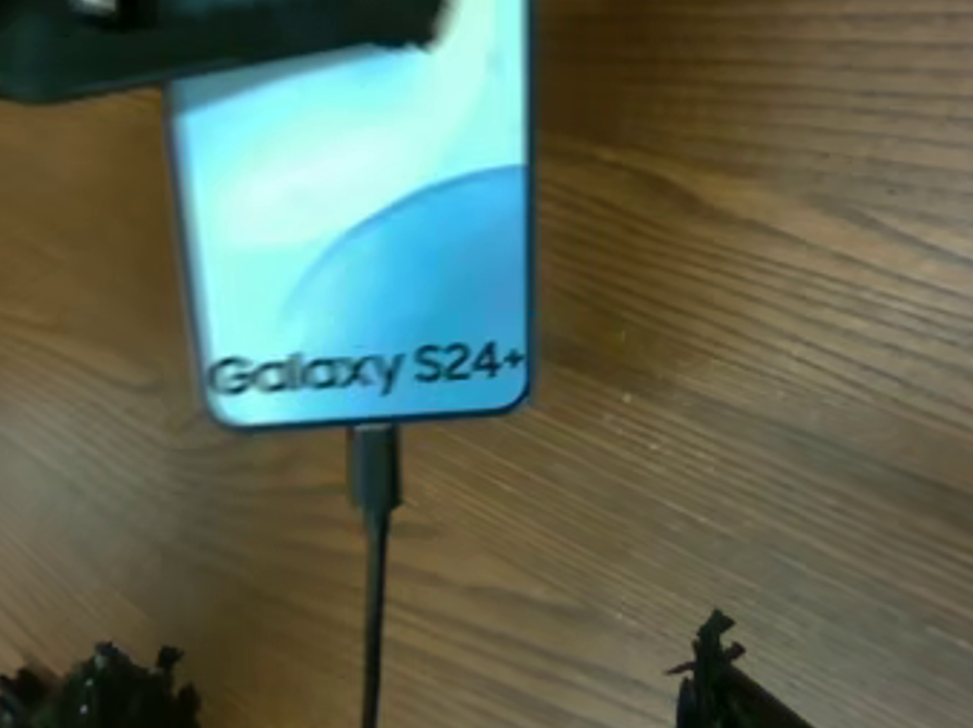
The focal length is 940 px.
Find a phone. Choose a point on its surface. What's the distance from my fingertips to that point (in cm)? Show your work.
Where the fingertips would meet: at (427, 706), depth ≈ 9.5 cm
Phone: at (352, 153), depth ≈ 19.9 cm
Ahead = object depth - fingertip depth = 19.9 - 9.5 = 10.4 cm
Right of the fingertips ≈ -1.6 cm
Down from the fingertips ≈ -8.0 cm
Distance = √(ahead² + right² + down²) = √(10.4² + (-1.6)² + (-8.0)²) = 13.2 cm
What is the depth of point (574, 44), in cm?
35.3
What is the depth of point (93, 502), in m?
0.522
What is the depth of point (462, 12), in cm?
19.1
